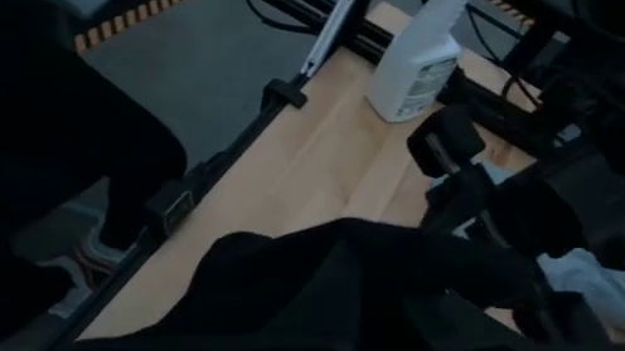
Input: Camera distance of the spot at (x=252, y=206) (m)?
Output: 0.494m
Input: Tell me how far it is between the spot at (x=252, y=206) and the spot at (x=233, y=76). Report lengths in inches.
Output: 52.7in
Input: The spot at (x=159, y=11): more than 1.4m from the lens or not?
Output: yes
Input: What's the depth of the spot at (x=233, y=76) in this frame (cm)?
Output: 172.7cm
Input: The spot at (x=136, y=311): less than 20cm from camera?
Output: no
